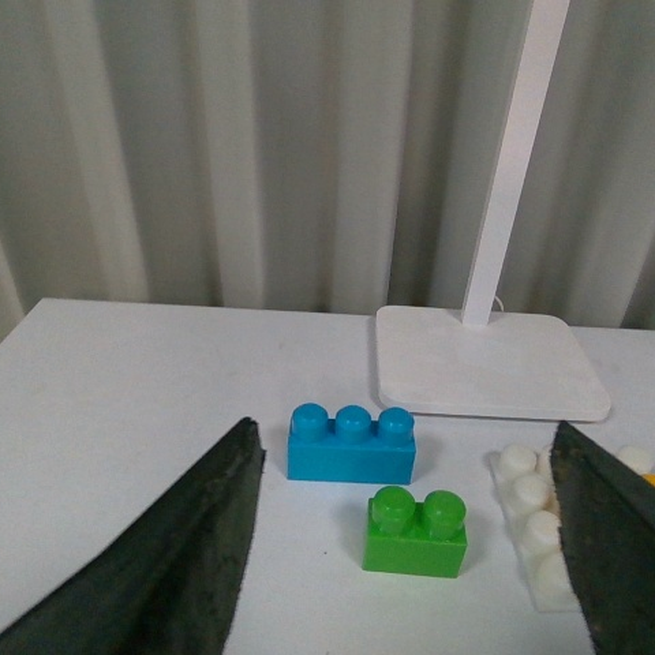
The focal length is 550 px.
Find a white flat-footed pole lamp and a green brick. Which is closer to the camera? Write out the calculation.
White flat-footed pole lamp: at (475, 362), depth: about 55.7 cm
Green brick: at (414, 538), depth: about 34.7 cm
Compare the depths: 34.7 < 55.7
Closer to the camera: green brick
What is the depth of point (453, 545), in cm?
34.6
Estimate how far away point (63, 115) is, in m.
0.59
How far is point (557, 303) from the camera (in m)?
0.72
